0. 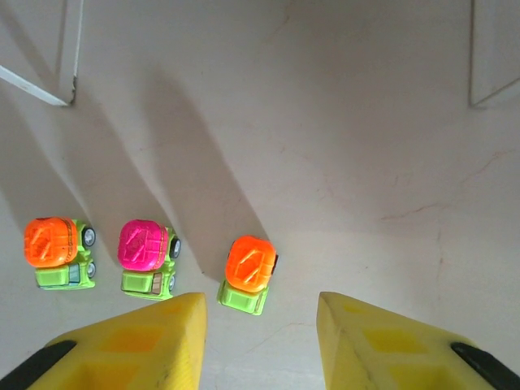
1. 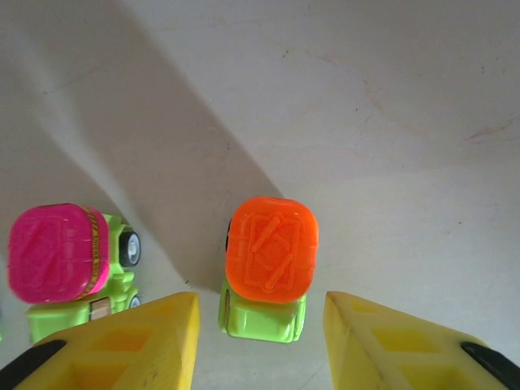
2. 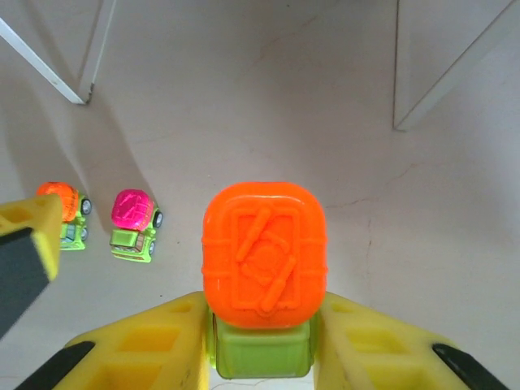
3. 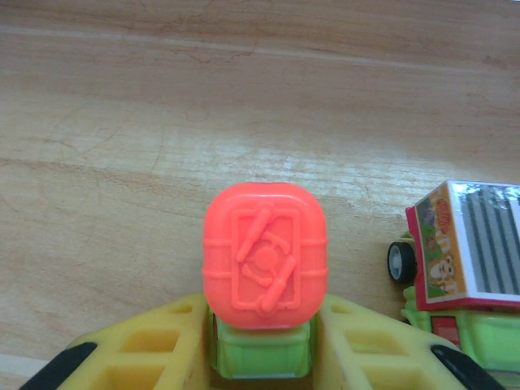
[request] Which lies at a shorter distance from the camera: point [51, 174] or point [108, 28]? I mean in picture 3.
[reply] Going with point [51, 174].
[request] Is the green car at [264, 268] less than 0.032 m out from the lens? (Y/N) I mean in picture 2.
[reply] N
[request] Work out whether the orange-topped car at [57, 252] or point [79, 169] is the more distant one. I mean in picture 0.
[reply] The farther one is point [79, 169].
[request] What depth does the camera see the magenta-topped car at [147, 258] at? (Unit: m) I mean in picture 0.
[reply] Depth: 0.180 m.
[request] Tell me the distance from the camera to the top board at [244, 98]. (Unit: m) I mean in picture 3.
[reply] Around 0.135 m.
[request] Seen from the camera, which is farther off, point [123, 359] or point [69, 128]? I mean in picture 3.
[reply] Point [69, 128].
